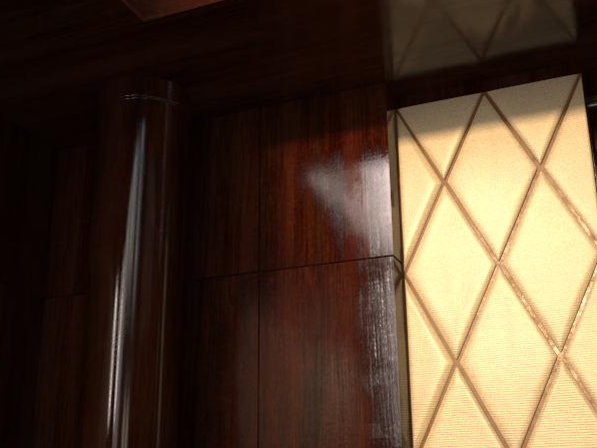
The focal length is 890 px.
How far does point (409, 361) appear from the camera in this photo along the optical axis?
2771 millimetres

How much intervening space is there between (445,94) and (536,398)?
1.06 meters

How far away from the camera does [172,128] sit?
116 inches

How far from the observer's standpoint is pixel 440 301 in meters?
2.79

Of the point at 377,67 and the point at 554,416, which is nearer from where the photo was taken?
the point at 554,416

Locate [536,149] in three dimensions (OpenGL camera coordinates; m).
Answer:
(0.74, 0.23, -2.83)

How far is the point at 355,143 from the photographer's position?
298cm

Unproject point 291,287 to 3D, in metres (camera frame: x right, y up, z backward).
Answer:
(-0.02, -0.21, -2.90)

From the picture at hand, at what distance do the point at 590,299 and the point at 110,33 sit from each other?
1.63 metres

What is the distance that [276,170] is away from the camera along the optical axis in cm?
306

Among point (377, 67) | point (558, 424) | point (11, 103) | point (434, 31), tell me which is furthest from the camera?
point (11, 103)

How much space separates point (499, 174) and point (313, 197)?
0.60 meters

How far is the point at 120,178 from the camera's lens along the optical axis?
2830mm

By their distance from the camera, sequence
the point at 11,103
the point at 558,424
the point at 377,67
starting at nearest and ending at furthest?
the point at 558,424
the point at 377,67
the point at 11,103

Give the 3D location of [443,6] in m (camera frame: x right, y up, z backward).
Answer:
(0.41, 0.63, -2.60)

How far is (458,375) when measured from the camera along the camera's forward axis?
8.86 feet

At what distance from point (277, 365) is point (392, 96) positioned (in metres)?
0.99

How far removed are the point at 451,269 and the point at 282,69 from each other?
0.84m

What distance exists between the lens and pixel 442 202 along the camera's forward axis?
289 centimetres

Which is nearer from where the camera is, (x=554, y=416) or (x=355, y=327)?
(x=554, y=416)

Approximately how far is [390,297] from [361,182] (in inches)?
15.9

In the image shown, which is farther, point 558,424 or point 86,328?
point 86,328

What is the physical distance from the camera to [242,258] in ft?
9.85
